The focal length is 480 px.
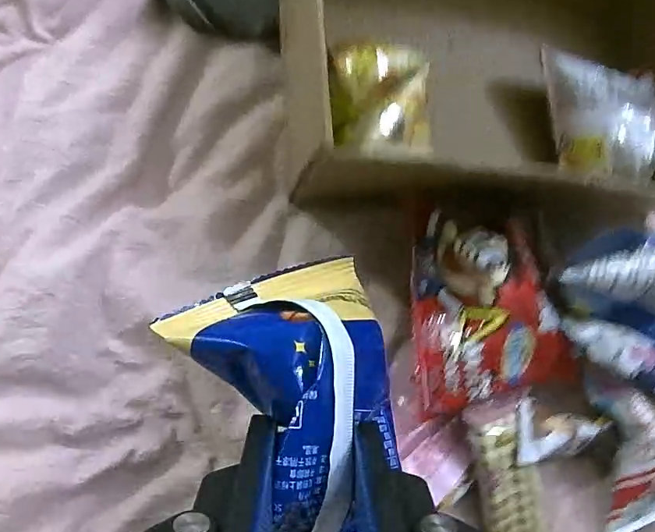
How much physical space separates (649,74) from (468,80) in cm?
15.6

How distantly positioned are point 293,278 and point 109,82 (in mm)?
203

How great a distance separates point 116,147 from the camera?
0.245 meters

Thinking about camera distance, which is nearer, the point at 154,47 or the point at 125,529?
the point at 125,529

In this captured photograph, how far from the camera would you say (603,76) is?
0.880 ft

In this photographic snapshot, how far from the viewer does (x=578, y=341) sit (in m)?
0.205

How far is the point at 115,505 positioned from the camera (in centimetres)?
17.2

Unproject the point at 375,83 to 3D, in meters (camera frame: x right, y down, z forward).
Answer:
(0.023, -0.086, 0.214)

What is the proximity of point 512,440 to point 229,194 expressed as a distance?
180 mm

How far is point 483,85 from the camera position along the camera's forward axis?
292 mm

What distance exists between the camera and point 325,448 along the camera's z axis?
0.345ft

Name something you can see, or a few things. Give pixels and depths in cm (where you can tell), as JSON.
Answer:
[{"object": "open cardboard box", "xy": [309, 70]}, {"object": "white packet", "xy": [606, 117], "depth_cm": 26.8}, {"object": "gold packet", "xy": [384, 97], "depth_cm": 21.9}]

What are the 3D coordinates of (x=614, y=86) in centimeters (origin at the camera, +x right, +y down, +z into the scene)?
(19.3, -12.6, 26.8)

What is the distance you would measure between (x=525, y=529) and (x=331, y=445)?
0.140 metres

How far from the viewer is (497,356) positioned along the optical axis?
19.3cm

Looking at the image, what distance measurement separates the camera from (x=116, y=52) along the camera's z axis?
0.271 meters

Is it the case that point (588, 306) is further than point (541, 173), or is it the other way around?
point (588, 306)

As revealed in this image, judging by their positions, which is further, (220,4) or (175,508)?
(220,4)
